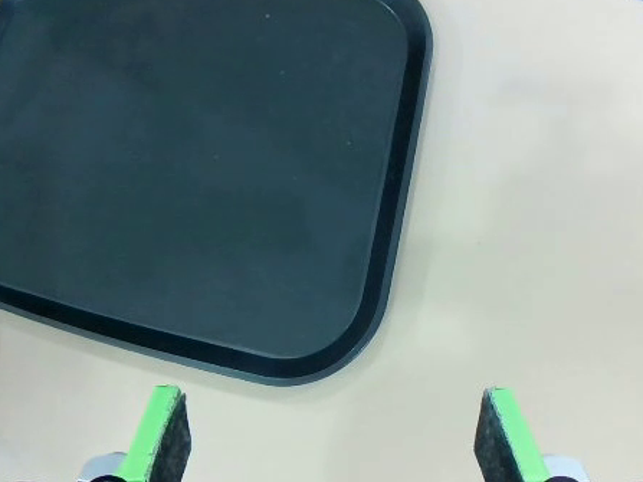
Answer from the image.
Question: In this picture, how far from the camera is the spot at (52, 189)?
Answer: 0.32 metres

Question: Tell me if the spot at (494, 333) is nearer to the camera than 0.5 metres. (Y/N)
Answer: Y

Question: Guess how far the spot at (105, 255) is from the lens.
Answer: 0.31 metres

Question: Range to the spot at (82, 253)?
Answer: 0.31 metres

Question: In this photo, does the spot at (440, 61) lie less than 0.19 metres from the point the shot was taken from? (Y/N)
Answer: N

